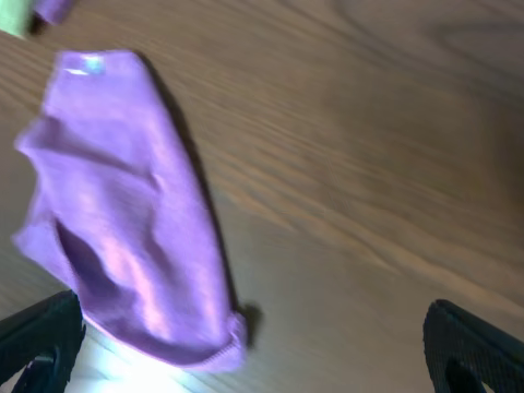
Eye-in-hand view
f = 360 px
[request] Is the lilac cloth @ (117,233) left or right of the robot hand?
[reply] Left!
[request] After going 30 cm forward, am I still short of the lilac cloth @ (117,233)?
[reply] no
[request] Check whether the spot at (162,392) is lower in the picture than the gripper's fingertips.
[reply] Yes
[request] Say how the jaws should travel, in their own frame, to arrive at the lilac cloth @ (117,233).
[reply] 12.9 cm to the left, then 10.2 cm down, then 21.9 cm forward
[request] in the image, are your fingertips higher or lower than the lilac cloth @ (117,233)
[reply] Lower
